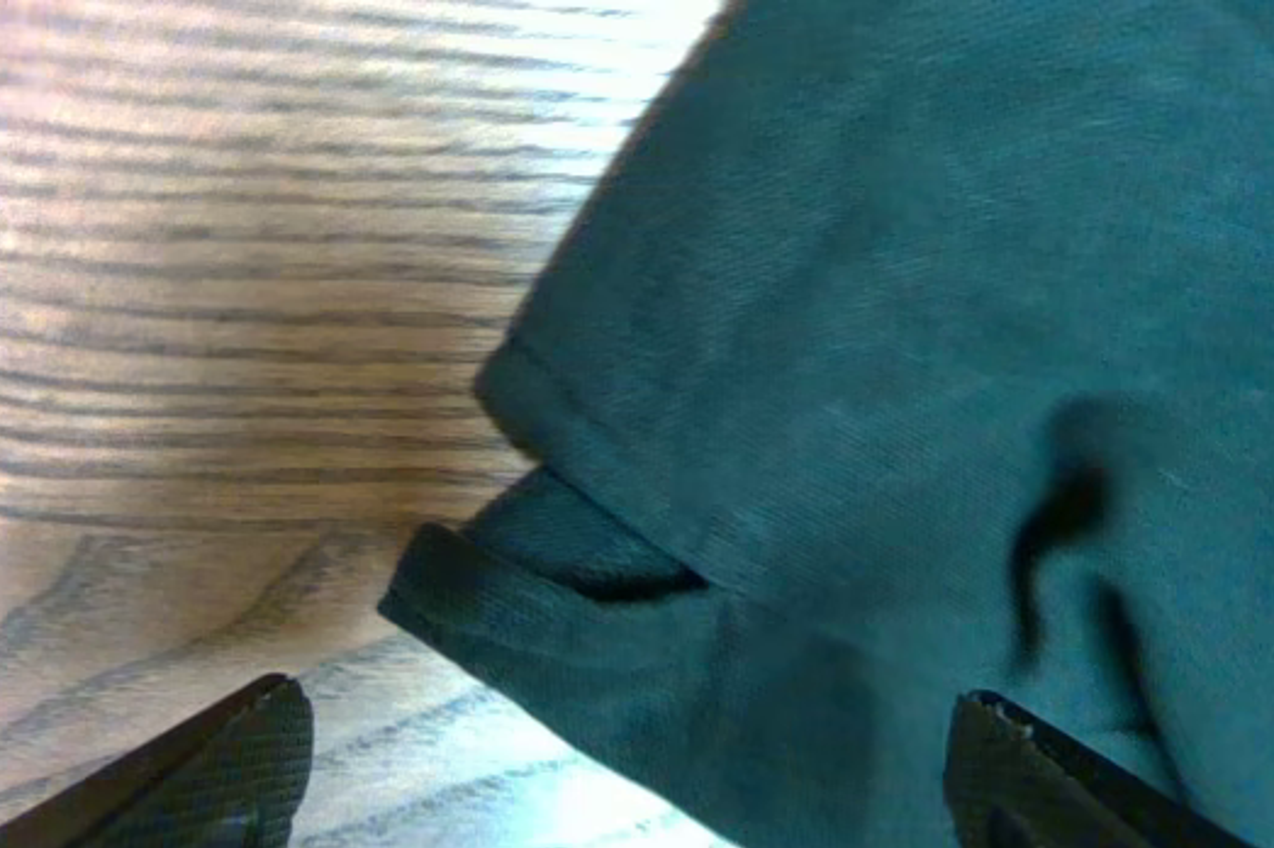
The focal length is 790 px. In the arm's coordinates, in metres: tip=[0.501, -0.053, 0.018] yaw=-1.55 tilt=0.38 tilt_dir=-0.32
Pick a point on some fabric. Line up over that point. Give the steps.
Fabric: pixel (941, 378)
Where the gripper would land: (609, 663)
Offset right in the picture ≈ 0.045 m
Offset up in the picture ≈ 0.041 m
Picture right, in the arm's axes = (cos(yaw), sin(yaw)) = (cos(-1.55), sin(-1.55)) = (0.021, -1.000)
Picture up, in the arm's axes = (-sin(yaw), cos(yaw)) = (1.000, 0.021)
Move = offset right × picture right + offset up × picture up = 0.045 × (0.021, -1.000) + 0.041 × (1.000, 0.021) = (0.042, -0.044) m
Target = tip + move = (0.501, -0.053) + (0.042, -0.044) = (0.543, -0.097) m
Distance to move = √(0.042² + (-0.044)²) = 0.061 m
Lined up before the move (within 0.02 m)? 0.061 ≥ 0.02, so no
